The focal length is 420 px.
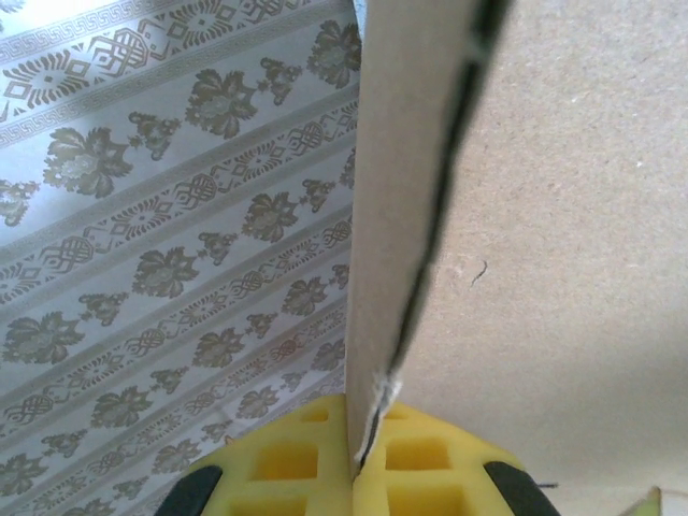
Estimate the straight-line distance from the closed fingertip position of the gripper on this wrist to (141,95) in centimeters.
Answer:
38.2

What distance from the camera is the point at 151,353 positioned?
0.506m

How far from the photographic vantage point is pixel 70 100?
13.69 inches

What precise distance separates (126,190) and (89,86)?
9.6 cm

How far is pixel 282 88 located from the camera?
435 millimetres

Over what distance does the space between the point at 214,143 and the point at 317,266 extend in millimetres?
219

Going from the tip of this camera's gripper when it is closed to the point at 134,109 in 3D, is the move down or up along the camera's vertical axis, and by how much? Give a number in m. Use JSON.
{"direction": "up", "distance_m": 0.170}

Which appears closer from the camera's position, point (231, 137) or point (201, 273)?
point (231, 137)

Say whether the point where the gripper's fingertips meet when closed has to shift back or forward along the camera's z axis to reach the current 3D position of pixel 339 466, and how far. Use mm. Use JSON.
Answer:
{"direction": "back", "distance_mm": 27}

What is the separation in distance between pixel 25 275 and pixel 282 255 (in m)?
0.266

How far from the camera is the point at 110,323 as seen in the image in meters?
0.460

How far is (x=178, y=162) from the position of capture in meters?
0.418

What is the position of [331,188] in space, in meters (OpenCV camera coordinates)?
(-0.019, -0.086, 0.528)

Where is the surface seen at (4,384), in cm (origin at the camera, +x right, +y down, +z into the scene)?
(-35.5, 13.1, 43.1)

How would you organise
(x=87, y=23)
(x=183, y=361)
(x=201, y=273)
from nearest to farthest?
(x=87, y=23) → (x=201, y=273) → (x=183, y=361)

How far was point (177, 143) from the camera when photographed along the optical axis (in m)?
0.409

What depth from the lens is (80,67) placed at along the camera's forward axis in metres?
0.341

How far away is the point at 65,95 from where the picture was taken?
1.129ft

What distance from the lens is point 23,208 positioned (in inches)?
14.41

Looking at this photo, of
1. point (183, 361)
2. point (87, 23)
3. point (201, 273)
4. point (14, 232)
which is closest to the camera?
point (87, 23)

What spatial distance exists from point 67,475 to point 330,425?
620 millimetres

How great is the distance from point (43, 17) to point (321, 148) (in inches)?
10.77

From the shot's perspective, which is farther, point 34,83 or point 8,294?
point 8,294

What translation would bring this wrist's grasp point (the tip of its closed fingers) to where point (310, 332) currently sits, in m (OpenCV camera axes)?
(-0.057, 0.077, 0.540)

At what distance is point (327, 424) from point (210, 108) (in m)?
0.398

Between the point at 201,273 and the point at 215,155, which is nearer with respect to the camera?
the point at 215,155

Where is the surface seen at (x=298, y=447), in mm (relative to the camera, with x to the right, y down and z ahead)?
(-8, 33, 72)
